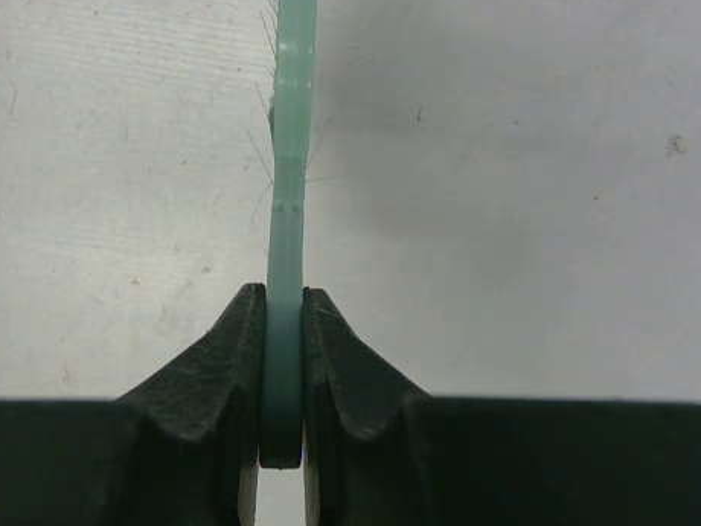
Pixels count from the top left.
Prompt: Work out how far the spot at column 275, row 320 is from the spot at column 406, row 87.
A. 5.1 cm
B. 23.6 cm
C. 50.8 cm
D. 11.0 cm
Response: B

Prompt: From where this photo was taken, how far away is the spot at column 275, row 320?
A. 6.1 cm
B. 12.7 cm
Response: B

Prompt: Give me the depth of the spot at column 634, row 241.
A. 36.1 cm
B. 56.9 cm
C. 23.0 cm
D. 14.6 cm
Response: A

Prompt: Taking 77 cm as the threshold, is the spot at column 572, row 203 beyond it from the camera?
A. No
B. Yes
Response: A

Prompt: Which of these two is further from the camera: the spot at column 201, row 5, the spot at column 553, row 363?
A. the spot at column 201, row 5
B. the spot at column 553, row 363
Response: B

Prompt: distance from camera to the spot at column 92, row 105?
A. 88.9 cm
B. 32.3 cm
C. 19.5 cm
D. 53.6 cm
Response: B

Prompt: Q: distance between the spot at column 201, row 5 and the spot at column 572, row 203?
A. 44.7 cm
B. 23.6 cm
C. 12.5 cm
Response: B

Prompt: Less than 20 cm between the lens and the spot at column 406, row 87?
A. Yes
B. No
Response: B

